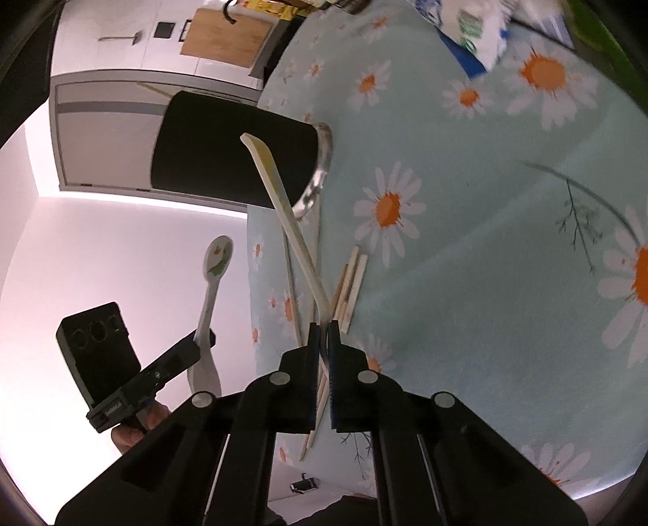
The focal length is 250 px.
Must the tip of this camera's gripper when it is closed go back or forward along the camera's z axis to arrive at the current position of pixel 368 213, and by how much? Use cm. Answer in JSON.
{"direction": "forward", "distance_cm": 4.2}

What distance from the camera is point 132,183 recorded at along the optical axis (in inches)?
49.09

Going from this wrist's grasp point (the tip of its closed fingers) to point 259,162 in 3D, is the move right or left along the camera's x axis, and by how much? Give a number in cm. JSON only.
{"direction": "left", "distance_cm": 3.1}

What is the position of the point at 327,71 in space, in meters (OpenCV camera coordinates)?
(0.008, -0.265, 0.258)

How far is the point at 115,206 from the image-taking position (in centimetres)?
125.8

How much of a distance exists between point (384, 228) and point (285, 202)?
2.82 inches

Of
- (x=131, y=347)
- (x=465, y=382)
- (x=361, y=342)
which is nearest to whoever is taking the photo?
(x=465, y=382)

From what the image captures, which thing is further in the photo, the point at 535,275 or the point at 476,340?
the point at 476,340

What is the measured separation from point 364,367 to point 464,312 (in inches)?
2.18

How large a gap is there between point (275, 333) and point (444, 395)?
0.824 ft

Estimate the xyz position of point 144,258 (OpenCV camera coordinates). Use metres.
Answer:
(-1.108, -0.065, 1.277)

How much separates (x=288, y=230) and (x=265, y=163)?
35mm

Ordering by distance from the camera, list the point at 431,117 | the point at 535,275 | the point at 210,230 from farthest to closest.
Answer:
the point at 210,230
the point at 431,117
the point at 535,275

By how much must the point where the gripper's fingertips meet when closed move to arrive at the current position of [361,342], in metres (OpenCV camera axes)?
(0.026, 0.014, 0.034)

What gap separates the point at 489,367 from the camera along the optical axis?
0.086 m

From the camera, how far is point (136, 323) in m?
1.096

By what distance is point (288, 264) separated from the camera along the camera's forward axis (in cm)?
27.6

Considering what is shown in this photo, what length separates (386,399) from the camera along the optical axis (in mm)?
67

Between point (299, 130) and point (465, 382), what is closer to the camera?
point (465, 382)

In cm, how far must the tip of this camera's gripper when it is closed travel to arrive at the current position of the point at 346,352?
3.4

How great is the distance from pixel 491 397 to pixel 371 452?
0.098 metres

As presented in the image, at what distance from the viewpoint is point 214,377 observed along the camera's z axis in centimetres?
16.7

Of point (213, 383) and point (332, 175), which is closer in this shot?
point (213, 383)

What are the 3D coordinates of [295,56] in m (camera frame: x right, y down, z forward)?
(-0.058, -0.481, 0.407)

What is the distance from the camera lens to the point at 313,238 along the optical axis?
9.31 inches

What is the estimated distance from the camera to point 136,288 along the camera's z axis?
1.176m

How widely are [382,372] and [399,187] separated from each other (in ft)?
0.382
